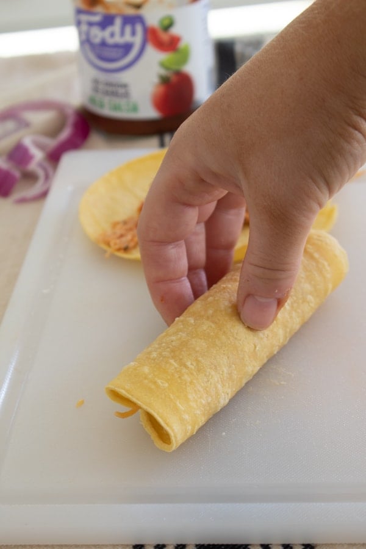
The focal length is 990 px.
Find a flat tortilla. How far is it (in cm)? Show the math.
Location: (130, 200)
Edge pixels: (80, 202), (335, 220)
Apparent size = √((335 - 80)² + (220 - 202)²) = 256 px
Physical size ≈ 14.8 cm
Distance from the camera = focal length × physical size / apparent size = 990 × 14.8 / 256 = 57.2 cm
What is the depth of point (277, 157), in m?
0.386
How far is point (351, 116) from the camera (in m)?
0.375
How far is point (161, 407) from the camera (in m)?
0.416
